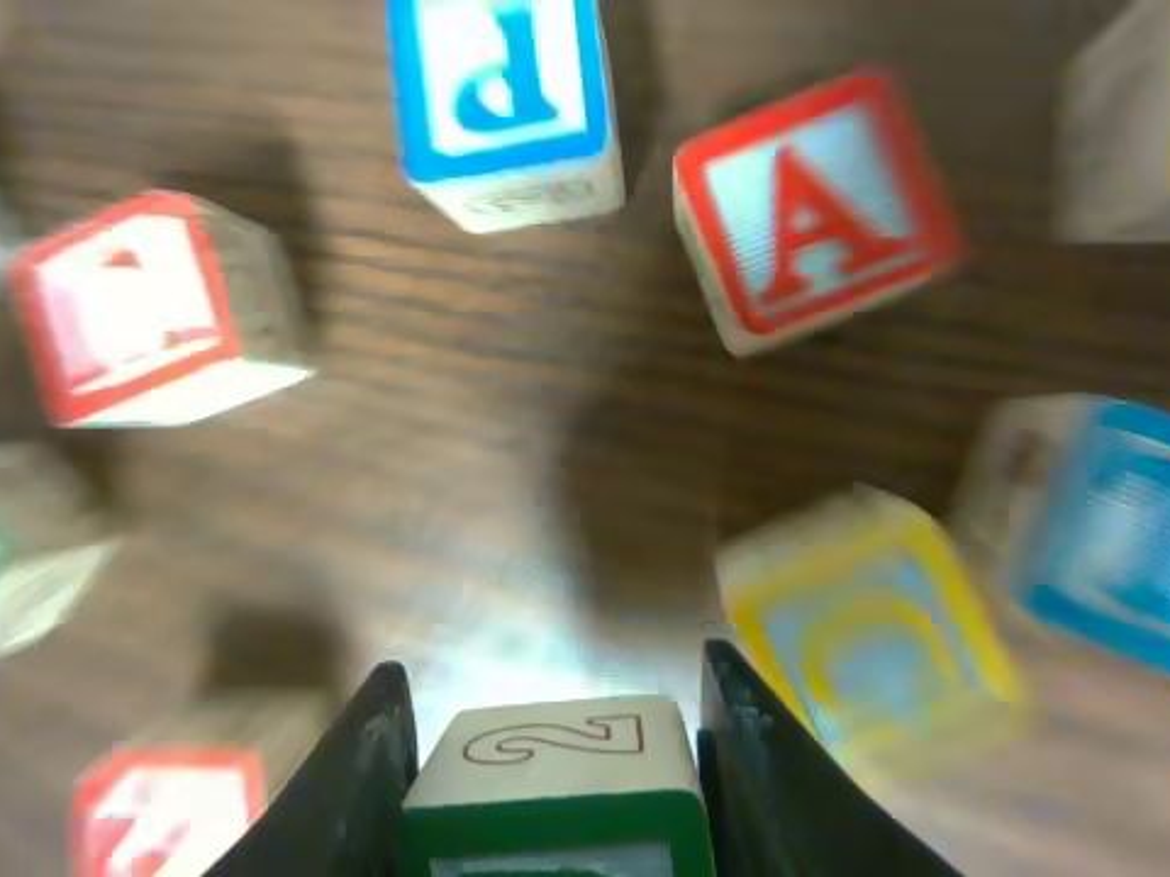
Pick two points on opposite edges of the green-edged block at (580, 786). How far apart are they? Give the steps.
True span ≈ 2.7 cm
Edges: (415, 786), (698, 786)
Span in the image = 698 - 415 = 283 px
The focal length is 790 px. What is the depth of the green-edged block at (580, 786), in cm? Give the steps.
Distance = focal length · true span / span in the image = 790 · 2.7 / 283 = 7.5 cm
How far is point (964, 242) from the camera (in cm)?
13.1
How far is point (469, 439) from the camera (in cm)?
14.7
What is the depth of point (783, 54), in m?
0.136
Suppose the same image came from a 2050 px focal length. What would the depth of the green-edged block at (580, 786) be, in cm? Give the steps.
Distance = focal length · true span / span in the image = 2050 · 2.7 / 283 = 19.6 cm
